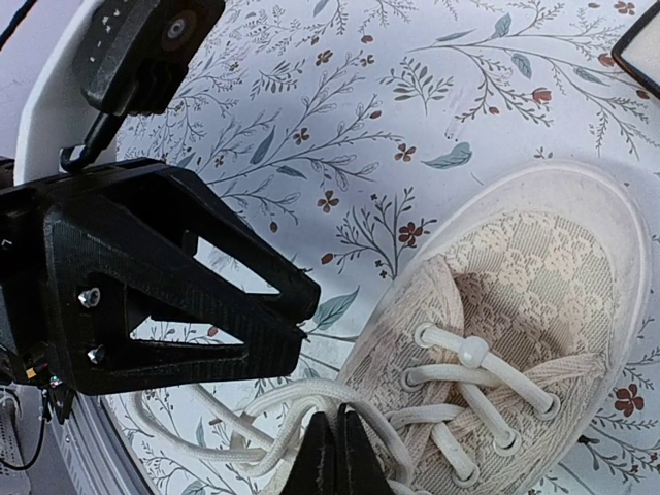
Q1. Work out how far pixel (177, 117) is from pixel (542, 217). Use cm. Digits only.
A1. 39.0

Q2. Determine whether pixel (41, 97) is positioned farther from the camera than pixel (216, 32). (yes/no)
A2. no

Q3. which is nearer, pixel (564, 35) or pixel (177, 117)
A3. pixel (564, 35)

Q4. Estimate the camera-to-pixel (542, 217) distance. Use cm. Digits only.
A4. 10.1

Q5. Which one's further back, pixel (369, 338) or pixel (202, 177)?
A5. pixel (202, 177)

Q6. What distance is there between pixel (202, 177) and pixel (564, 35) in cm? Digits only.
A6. 30.1

